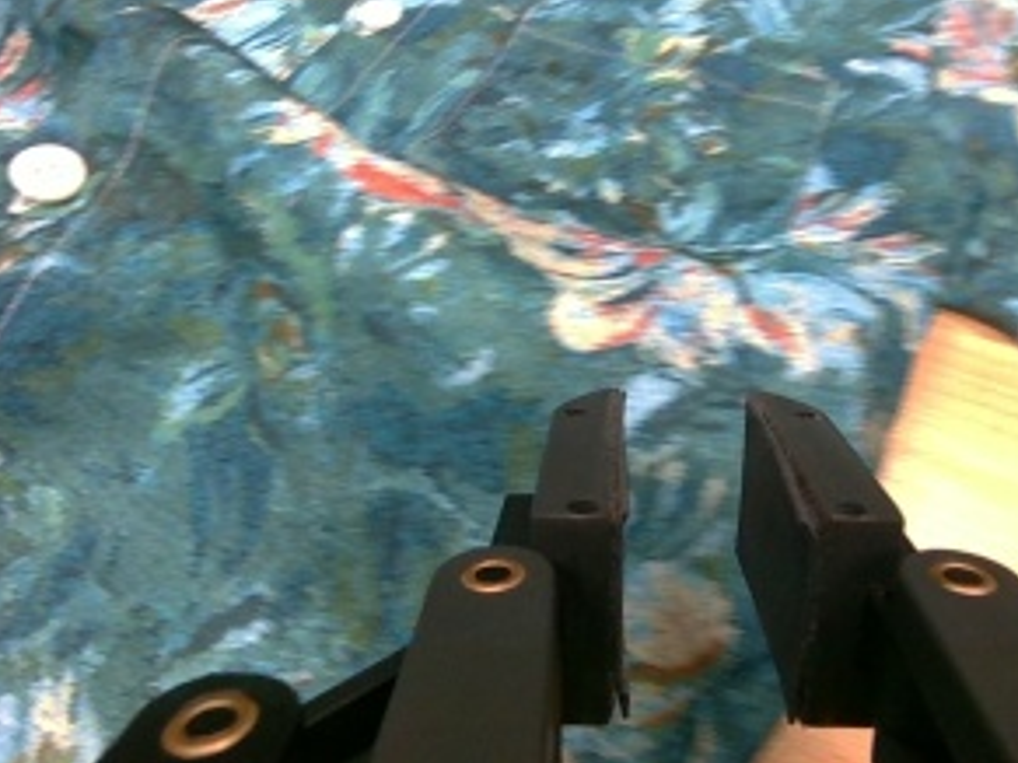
Operator: Horizontal direction for moving the white button near x=43, y=169 to the fabric near x=463, y=201? (left/right)
Robot: Right
Operator: Fingers open to 4 cm. Is the white button near x=43, y=169 too wide for them? Return a boolean.
Robot: False
